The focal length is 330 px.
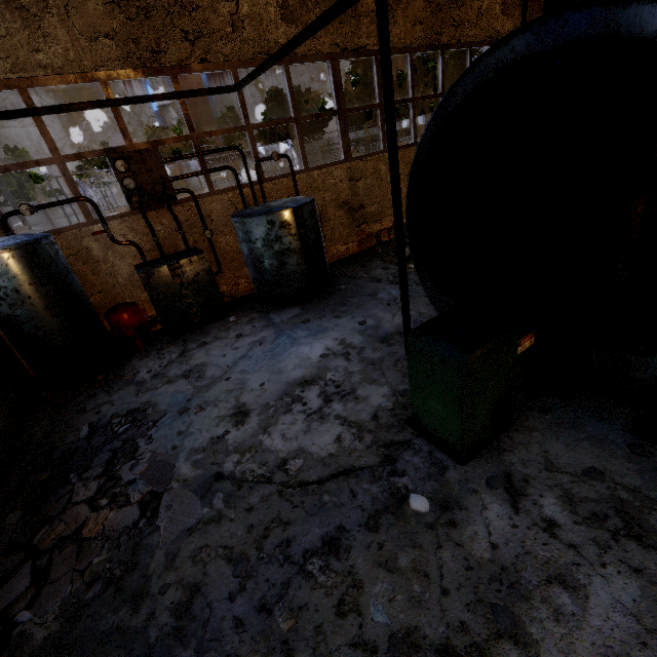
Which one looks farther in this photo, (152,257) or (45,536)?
(152,257)

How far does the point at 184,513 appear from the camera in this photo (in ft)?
11.7

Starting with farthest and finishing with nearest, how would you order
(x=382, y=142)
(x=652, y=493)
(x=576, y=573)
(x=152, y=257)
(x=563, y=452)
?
(x=382, y=142) → (x=152, y=257) → (x=563, y=452) → (x=652, y=493) → (x=576, y=573)

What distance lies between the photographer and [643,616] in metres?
2.24

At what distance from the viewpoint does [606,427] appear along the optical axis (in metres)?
3.52

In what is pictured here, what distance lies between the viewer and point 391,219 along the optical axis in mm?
10914

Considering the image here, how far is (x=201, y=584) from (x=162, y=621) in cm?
35

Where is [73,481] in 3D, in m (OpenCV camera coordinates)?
(-3.23, 1.94, 4.16)

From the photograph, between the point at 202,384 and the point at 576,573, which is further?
the point at 202,384

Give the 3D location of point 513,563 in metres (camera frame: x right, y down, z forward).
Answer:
(1.48, 1.87, 2.62)

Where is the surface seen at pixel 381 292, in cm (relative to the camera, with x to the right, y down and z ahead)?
(122, -84, 759)

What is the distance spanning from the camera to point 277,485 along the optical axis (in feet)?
12.0

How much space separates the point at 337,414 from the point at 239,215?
203 inches

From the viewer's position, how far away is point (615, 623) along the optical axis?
2232mm

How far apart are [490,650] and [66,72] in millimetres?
9650

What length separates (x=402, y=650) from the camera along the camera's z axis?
7.48 feet

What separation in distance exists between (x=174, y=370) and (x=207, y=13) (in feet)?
23.7

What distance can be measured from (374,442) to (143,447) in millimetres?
3216

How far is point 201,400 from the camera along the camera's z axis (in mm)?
5262

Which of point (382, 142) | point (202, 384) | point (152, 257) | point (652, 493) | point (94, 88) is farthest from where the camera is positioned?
point (94, 88)

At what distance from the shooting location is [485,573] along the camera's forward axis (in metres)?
2.61

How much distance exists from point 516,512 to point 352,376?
8.77 feet

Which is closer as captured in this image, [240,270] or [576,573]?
[576,573]
